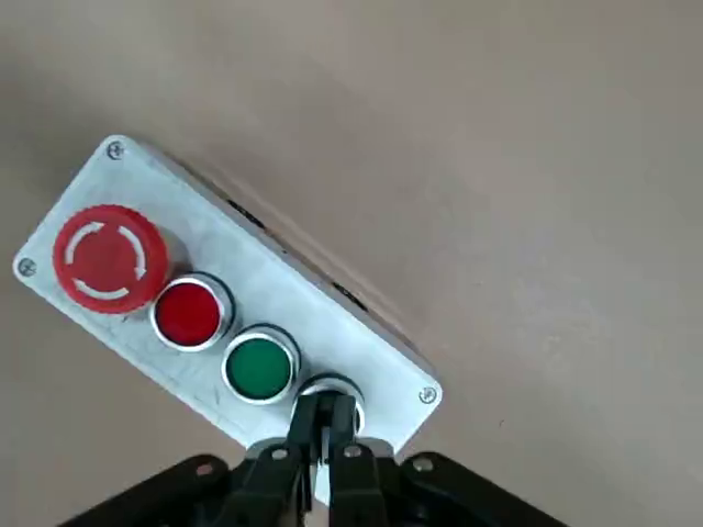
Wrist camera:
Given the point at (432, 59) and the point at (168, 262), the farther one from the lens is the point at (432, 59).
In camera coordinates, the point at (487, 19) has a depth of 0.224 metres.
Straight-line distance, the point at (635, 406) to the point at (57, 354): 0.332 metres.
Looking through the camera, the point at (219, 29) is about 0.221 metres away.
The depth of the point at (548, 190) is 0.233 metres.
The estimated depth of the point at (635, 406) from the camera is 0.246 metres.
